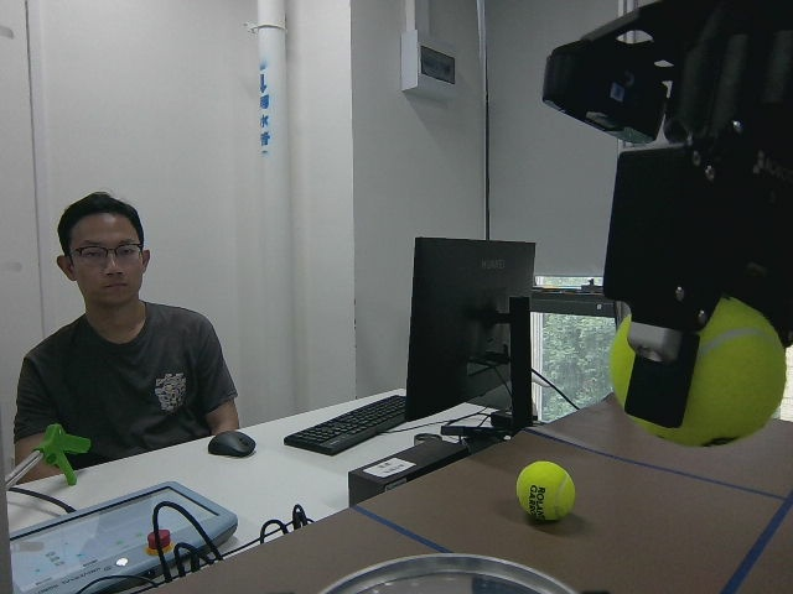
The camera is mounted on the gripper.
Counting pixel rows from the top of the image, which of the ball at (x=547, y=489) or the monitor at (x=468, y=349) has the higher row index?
The ball

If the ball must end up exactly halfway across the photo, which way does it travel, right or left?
Left

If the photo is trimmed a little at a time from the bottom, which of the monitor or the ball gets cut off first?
The ball

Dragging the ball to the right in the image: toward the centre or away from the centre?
Away from the centre

